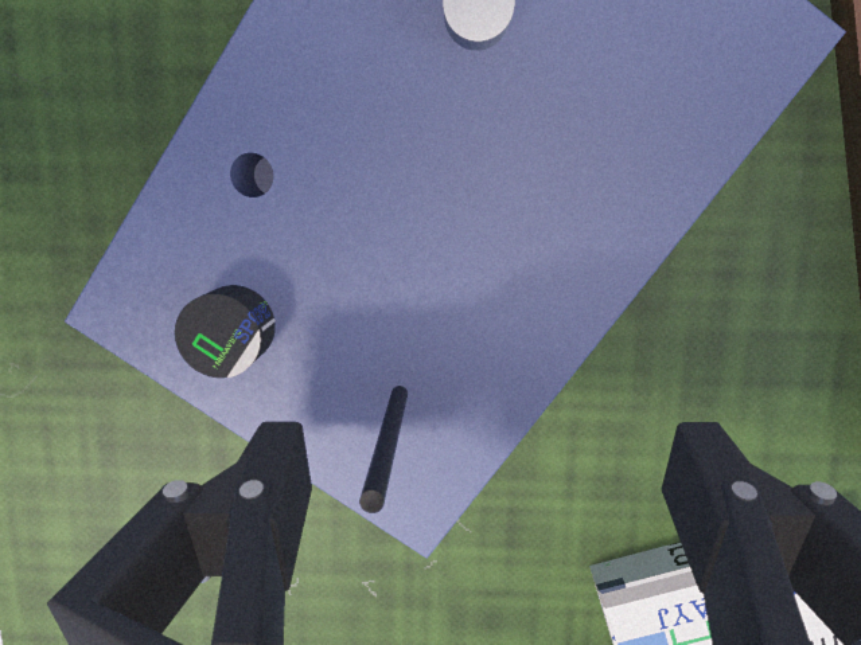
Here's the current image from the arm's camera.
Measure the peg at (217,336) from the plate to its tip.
1.4 centimeters
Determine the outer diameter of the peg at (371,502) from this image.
0.4 centimeters
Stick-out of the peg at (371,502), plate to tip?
6.0 centimeters
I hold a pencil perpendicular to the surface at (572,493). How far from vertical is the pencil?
0 deg
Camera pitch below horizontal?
78 deg
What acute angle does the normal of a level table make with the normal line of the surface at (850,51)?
90 deg
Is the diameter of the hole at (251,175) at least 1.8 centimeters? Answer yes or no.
no
